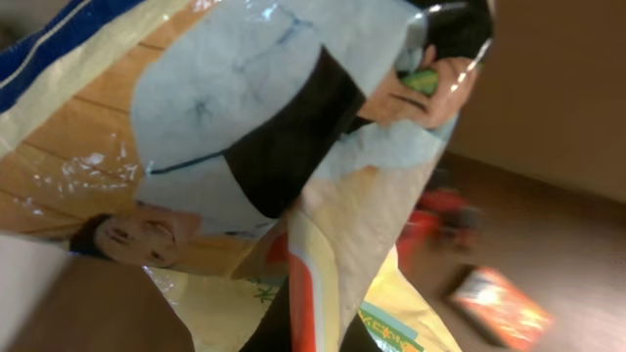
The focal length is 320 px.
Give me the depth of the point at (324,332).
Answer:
6.2 centimeters
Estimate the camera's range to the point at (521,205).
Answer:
39.0 centimeters
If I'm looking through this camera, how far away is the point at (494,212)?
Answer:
39.1 centimeters
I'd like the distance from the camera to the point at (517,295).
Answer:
34.2 centimeters
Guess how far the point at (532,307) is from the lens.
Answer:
33.8 centimeters
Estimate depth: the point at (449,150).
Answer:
43.2 centimeters
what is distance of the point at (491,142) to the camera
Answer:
39.9 centimeters
